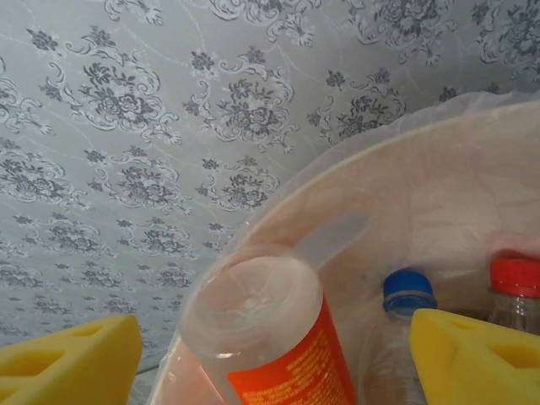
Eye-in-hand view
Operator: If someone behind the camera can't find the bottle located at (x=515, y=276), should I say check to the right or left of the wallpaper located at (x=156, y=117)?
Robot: right
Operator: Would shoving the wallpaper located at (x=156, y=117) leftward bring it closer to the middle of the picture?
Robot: no
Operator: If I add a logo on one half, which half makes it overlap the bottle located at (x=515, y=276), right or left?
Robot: right
